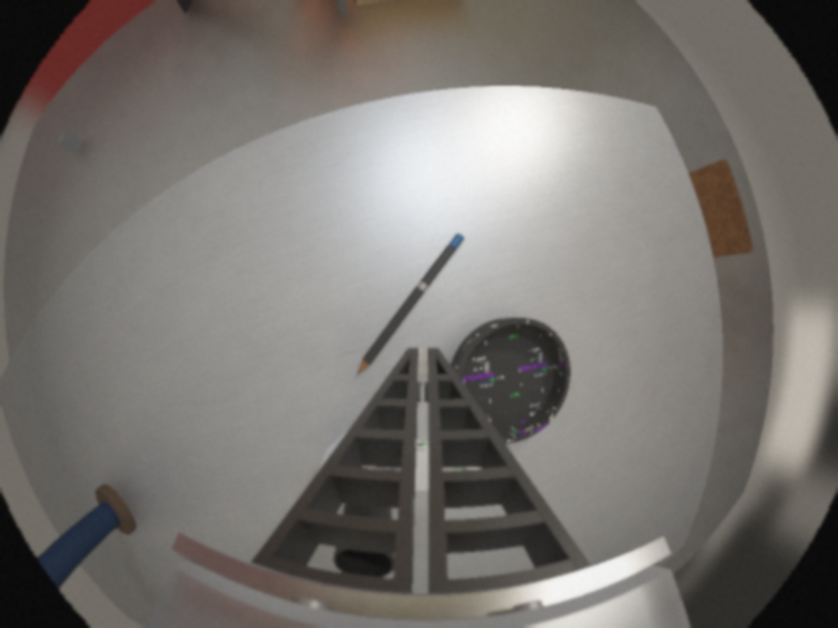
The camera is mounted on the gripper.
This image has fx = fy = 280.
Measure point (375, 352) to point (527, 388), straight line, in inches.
approximately 5.2in

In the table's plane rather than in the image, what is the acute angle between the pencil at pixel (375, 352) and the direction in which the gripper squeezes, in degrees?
approximately 53°

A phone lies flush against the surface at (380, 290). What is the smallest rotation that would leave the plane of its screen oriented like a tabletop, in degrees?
approximately 0°

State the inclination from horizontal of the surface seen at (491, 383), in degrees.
approximately 0°

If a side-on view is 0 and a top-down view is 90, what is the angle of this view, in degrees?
approximately 84°

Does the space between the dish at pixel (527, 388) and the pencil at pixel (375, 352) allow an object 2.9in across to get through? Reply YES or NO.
NO

